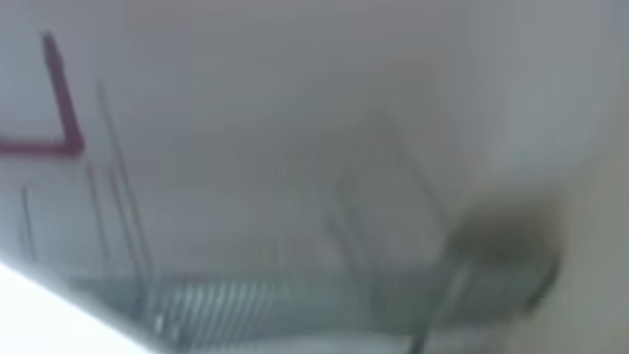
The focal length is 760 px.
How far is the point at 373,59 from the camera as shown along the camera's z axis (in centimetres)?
209.0

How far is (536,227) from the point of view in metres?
2.316

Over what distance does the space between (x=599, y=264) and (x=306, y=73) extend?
0.985 metres

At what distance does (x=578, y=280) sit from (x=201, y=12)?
1281mm

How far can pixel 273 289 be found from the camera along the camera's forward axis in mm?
2111

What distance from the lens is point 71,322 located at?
1701 mm

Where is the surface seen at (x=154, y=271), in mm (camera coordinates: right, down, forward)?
(-402, 247, 1996)

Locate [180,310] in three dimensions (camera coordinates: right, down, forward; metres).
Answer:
(-0.349, 0.358, 2.040)

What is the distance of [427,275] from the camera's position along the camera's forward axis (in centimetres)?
229.4

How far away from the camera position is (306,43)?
198.1 centimetres

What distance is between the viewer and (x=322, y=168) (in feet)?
7.741

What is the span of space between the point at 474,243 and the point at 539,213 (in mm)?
230

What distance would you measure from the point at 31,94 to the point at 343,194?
0.947m

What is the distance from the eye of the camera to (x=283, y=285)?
2.116 metres

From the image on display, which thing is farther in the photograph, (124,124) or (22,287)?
(124,124)

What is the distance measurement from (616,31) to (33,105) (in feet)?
4.655

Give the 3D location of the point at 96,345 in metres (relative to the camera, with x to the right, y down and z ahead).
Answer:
(-0.497, 0.393, 1.790)

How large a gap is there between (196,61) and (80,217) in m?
0.489

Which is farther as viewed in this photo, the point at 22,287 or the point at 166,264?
the point at 166,264

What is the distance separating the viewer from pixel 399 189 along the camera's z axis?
2.454m
